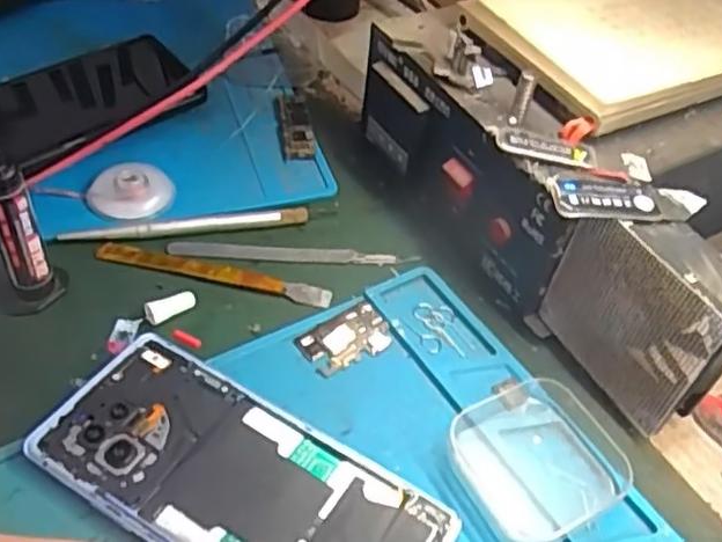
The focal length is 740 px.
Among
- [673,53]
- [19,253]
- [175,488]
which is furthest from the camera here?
[673,53]

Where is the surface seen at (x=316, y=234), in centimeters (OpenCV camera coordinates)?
(-2.4, -2.0, 40.8)

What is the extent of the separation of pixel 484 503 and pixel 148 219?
22.5 centimetres

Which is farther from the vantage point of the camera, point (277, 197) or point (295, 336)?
point (277, 197)

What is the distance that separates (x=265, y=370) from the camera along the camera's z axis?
0.340 meters

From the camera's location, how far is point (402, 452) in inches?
12.43

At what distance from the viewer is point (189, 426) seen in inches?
12.20

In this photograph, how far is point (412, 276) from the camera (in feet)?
1.266

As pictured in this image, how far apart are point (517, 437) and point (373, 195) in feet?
0.556

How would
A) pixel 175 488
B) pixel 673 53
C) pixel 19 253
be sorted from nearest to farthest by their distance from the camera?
pixel 175 488 < pixel 19 253 < pixel 673 53

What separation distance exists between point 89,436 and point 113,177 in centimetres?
15.9

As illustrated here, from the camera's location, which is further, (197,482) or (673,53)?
(673,53)

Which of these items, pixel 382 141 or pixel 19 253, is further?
pixel 382 141

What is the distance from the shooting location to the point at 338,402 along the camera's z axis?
0.333 meters

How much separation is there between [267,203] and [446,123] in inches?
4.37

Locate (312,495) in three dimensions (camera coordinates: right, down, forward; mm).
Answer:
(-19, 88, 291)

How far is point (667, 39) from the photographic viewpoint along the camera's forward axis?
384 millimetres

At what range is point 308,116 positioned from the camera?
471 millimetres

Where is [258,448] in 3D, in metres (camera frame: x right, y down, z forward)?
(-0.042, 0.072, 0.303)

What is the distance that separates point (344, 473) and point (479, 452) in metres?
0.060

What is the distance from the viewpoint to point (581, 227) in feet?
1.038

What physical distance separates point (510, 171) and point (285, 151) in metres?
0.166

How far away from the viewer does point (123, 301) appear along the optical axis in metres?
0.363
